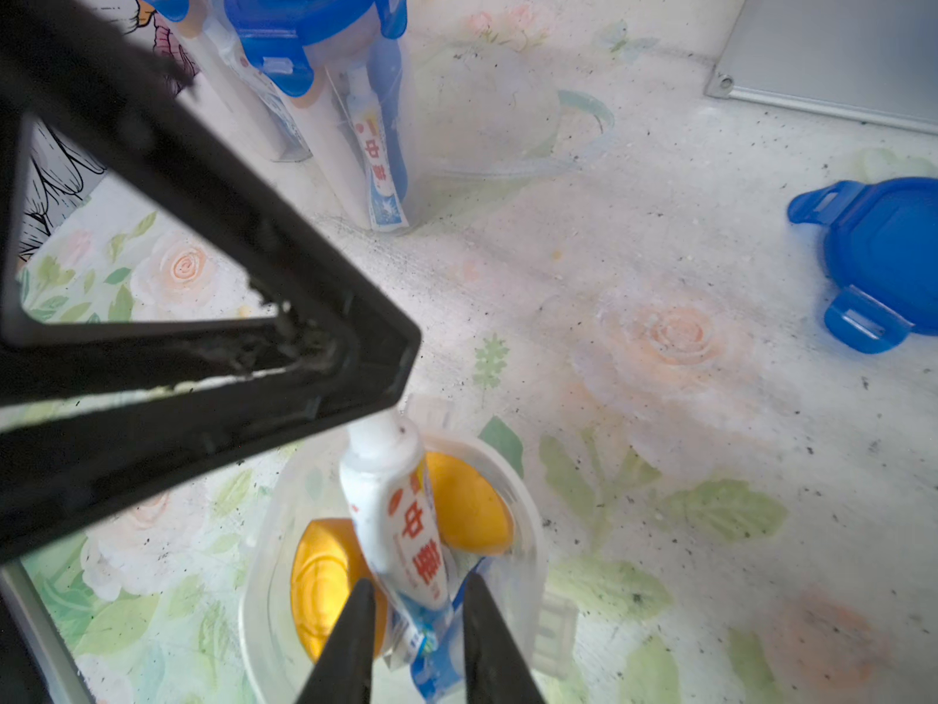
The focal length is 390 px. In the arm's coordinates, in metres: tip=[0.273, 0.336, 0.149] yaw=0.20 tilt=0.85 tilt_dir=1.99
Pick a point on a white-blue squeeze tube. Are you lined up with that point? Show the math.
White-blue squeeze tube: pixel (390, 505)
Where the gripper would land if it went straight down: (477, 554)
Error right in the image ≈ -0.003 m
Error up in the image ≈ 0.018 m
Image right, in the arm's axes = (cos(yaw), sin(yaw)) = (cos(0.20), sin(0.20)) = (0.980, 0.199)
Image up, in the arm's axes = (-sin(yaw), cos(yaw)) = (-0.199, 0.980)
Move = error right · image right + error up · image up = -0.003 · (0.980, 0.199) + 0.018 · (-0.199, 0.980) = (-0.007, 0.017) m
Goal = tip + move = (0.273, 0.336) + (-0.007, 0.017) = (0.266, 0.353) m
Length of the move = √((-0.007)² + 0.017²) = 0.018 m
Lined up (within 0.02 m)? 0.018 < 0.02, so yes
